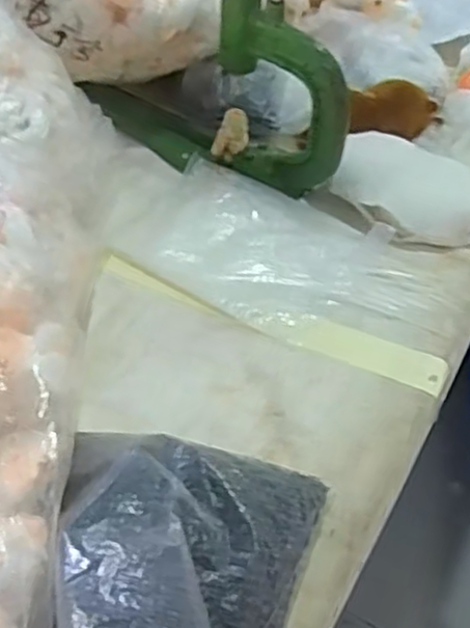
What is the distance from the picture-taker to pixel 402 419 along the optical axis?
55.2 cm

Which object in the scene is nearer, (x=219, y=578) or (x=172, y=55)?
(x=219, y=578)

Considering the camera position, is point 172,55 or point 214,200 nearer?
point 214,200

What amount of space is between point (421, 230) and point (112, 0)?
395 millimetres

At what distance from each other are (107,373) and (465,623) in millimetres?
856

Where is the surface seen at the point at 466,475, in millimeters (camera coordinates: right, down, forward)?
(429, 300, 1311)

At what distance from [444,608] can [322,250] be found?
2.489 feet

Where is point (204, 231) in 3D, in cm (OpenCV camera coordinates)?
(-2.9, -7.9, 71.4)

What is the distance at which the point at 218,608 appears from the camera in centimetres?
40.3

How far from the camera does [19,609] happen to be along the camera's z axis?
356 mm

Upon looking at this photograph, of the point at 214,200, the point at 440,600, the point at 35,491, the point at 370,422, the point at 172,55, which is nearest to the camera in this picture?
the point at 35,491

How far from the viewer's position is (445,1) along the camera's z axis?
1.060 metres

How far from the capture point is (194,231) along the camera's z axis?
0.715m

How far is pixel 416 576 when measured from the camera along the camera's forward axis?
118.6 cm

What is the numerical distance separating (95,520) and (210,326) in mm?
284

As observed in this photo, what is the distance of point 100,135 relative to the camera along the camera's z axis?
0.722 m

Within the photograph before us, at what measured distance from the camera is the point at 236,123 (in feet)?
2.554

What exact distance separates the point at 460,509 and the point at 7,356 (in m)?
1.046

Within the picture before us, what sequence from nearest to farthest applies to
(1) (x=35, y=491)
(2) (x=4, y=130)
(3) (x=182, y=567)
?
(3) (x=182, y=567) → (1) (x=35, y=491) → (2) (x=4, y=130)

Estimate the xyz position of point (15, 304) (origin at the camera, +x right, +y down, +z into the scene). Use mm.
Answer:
(-144, -5, 482)

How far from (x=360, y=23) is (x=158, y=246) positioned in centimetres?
43.5

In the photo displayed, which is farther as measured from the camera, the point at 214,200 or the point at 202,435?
the point at 214,200

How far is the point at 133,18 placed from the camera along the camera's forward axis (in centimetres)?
78.3
